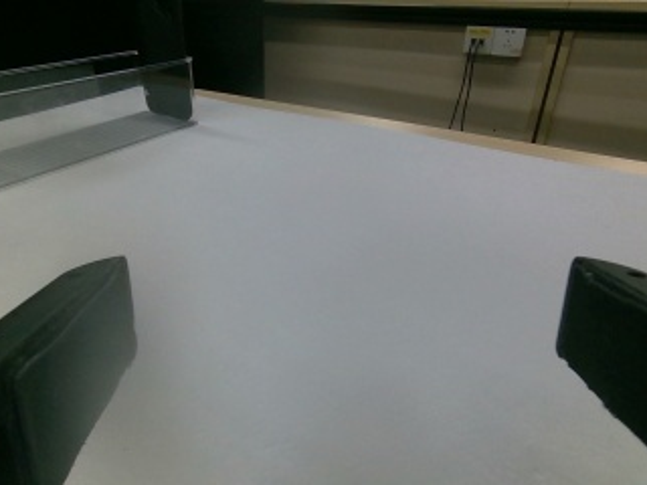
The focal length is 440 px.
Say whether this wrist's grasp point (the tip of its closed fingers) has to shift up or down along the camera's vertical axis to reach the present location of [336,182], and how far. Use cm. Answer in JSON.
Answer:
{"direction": "up", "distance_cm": 5.6}

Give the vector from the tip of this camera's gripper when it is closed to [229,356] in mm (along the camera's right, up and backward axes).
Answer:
(-47, -46, -88)

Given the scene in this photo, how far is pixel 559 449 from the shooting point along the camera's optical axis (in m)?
0.163

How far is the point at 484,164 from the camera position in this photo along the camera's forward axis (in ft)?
1.297

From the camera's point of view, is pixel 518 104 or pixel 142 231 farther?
pixel 518 104

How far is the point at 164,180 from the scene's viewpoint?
367 mm

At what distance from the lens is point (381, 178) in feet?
1.212

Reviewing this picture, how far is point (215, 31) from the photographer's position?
4.169 ft

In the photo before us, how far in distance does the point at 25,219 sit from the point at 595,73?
1.514 metres

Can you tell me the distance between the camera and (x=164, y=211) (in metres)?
0.320

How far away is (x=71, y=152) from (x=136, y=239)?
0.555 feet

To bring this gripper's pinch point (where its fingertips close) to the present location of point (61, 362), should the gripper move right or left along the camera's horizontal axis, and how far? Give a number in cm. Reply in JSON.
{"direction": "left", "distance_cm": 4.3}

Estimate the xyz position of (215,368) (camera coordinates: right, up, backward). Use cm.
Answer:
(-4.8, -5.6, -19.4)

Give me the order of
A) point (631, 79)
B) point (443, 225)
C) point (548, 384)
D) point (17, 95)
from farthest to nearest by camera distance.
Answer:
point (631, 79) > point (17, 95) > point (443, 225) > point (548, 384)

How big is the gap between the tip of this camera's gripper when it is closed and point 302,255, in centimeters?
16.1

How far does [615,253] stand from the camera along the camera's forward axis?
0.275 m

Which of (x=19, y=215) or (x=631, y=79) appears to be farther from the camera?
(x=631, y=79)

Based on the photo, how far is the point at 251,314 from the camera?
225 millimetres

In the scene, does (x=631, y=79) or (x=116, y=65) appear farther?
(x=631, y=79)

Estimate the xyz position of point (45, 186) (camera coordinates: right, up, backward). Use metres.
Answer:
(-0.231, 0.046, -0.354)

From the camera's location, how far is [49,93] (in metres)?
0.357

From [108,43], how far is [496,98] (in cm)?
116.4

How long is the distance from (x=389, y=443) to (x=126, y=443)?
99mm

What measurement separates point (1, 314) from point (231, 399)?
0.139m

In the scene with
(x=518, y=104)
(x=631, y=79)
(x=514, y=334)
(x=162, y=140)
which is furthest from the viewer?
(x=518, y=104)

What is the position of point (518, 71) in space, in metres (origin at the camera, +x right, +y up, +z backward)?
(0.610, 0.536, -1.397)

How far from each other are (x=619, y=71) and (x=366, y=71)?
30.83 inches
